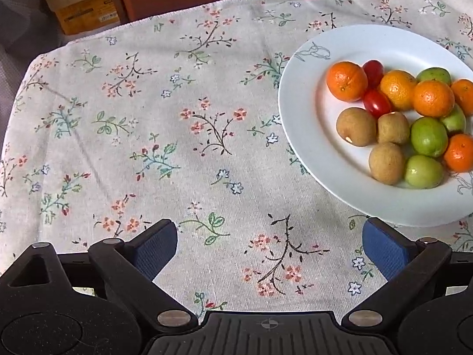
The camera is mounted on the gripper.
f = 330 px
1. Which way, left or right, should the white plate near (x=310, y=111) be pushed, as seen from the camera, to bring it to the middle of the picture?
Left.
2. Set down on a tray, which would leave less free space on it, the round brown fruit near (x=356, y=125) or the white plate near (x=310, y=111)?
The white plate.
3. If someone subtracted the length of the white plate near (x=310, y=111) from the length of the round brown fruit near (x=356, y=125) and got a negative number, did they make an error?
No.
